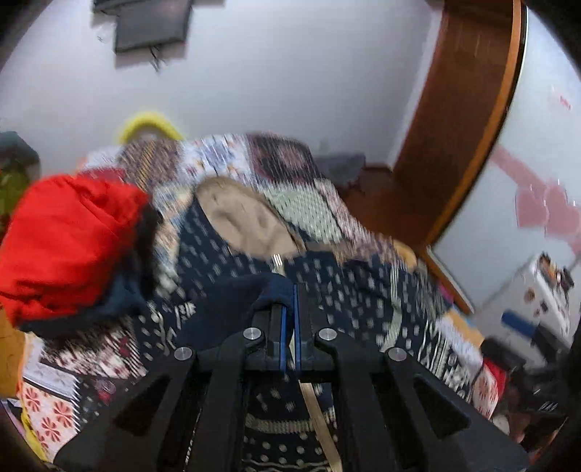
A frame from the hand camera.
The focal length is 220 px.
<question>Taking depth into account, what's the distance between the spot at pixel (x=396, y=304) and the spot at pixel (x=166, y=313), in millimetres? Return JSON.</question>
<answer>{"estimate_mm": 315}</answer>
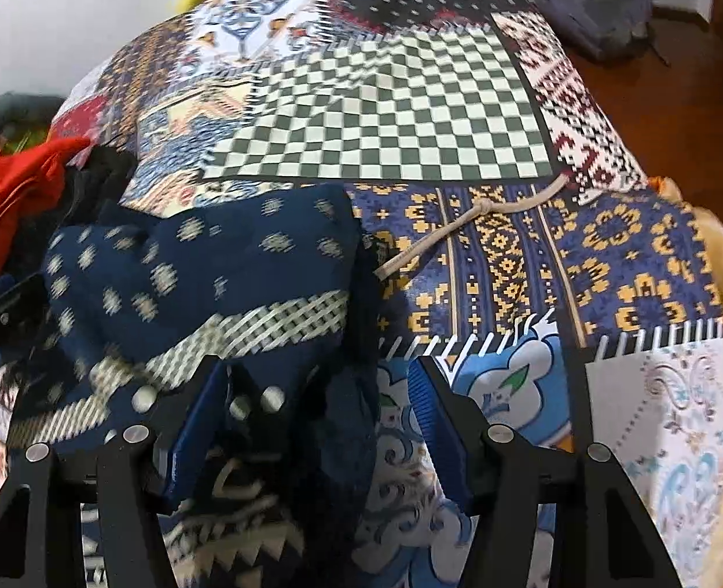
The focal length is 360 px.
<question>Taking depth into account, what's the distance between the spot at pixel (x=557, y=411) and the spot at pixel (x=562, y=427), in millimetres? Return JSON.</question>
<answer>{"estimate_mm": 8}</answer>
